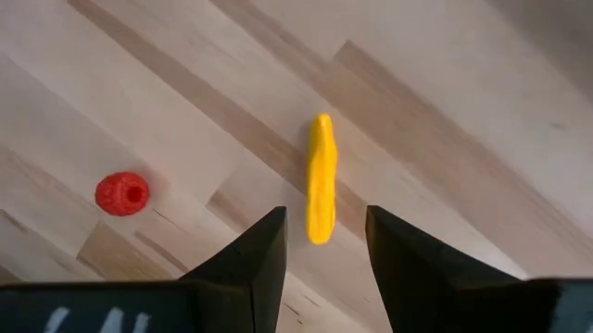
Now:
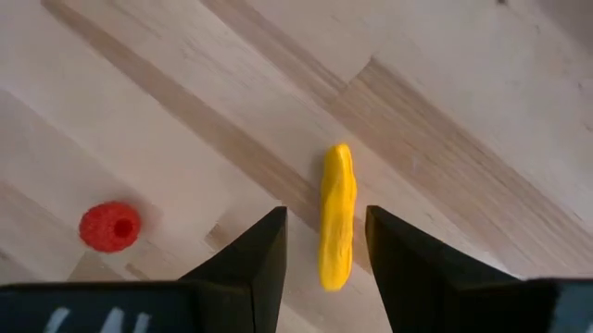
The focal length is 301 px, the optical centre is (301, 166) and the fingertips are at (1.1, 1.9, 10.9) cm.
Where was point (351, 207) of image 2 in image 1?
[333, 170]
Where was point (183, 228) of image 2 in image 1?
[188, 195]
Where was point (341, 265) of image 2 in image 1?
[325, 220]
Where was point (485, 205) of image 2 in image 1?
[453, 171]
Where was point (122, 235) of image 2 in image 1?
[134, 200]
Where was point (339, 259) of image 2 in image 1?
[323, 215]
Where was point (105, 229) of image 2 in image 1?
[118, 195]
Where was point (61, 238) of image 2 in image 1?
[76, 209]
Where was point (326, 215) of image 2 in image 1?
[311, 179]
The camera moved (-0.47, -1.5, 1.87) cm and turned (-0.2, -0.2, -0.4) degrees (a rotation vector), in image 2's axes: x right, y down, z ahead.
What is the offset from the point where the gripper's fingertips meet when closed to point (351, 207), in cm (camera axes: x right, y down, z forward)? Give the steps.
In image 1: (333, 170)
Lens distortion: small
Without the rotation = (333, 170) rotated by (0.2, 0.2, 0.4) degrees = (334, 169)
Disparity in y = 169 - 207 = -38 px
Pixels from centre = 169 - 166 = 3 px
Depth = (focal length · move down - pixels from centre · move ahead) / disparity = (301 · (-1.5) - 3 · 1.87) / (-38) = (-451.5 - 5.61) / (-38) = -457.11 / (-38) = 12.0 cm
Right of the camera = (x - centre x) · depth / focal length = (351 - 301) · 12.0 / 301 = 2.0 cm
Down from the camera = (y - centre y) · depth / focal length = (207 - 166) · 12.0 / 301 = 1.6 cm
Offset = (right, down, depth) - fingertips = (2.0, 1.6, 12.0) - (1.1, 1.9, 10.9) = (0.9, -0.3, 1.1) cm
Between the fingers? maybe
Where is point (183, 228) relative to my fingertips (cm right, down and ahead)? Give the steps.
In image 1: (188, 195)
Lens distortion: small
Without the rotation = (188, 195) rotated by (0.2, 0.2, 0.4) degrees = (189, 193)
Disparity in y = 193 - 228 = -35 px
Pixels from centre = 193 - 166 = 27 px
Depth = (focal length · move down - pixels from centre · move ahead) / disparity = (301 · (-1.5) - 27 · 1.87) / (-35) = (-451.5 - 50.49) / (-35) = -501.99 / (-35) = 14.3 cm
Right of the camera = (x - centre x) · depth / focal length = (183 - 301) · 14.3 / 301 = -5.6 cm
Down from the camera = (y - centre y) · depth / focal length = (228 - 166) · 14.3 / 301 = 2.9 cm
Offset = (right, down, depth) - fingertips = (-5.6, 2.9, 14.3) - (1.1, 1.9, 10.9) = (-6.7, 1.0, 3.4) cm
Between the fingers? no
